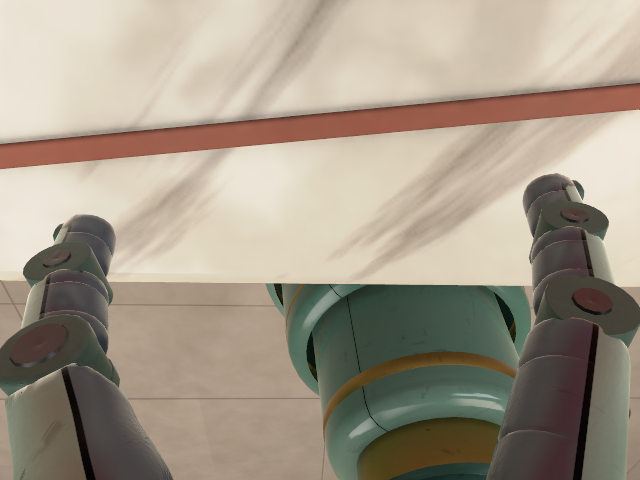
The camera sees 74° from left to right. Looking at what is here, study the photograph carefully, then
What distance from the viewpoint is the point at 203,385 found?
4.663ft

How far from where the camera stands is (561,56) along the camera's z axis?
0.122 m

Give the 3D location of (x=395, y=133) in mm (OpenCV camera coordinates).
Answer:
(24, -34, 134)

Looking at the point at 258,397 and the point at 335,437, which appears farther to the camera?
the point at 258,397

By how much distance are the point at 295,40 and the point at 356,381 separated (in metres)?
0.250

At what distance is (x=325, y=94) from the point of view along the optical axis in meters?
0.127

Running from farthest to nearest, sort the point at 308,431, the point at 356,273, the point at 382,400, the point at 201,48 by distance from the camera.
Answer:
the point at 308,431 > the point at 382,400 > the point at 356,273 > the point at 201,48

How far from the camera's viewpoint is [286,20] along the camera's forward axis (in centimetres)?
11.5

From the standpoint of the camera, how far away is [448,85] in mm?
126

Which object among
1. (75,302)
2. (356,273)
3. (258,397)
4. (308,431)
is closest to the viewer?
(75,302)

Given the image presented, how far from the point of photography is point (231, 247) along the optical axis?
15.9 centimetres

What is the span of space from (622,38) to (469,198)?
0.061 m

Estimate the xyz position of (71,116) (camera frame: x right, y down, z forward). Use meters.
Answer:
(-0.075, -0.037, 0.128)

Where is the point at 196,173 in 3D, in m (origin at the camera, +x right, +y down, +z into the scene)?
(-0.041, -0.022, 0.141)

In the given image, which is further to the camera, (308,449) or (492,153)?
(308,449)

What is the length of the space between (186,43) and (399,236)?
0.094 meters

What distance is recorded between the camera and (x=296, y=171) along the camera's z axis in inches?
5.56

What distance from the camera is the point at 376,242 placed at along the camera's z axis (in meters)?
0.160

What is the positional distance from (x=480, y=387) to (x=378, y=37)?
0.241 meters

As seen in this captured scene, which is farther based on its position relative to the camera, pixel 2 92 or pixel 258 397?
pixel 258 397

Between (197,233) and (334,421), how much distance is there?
0.215 meters

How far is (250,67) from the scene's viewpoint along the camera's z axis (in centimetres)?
12.1
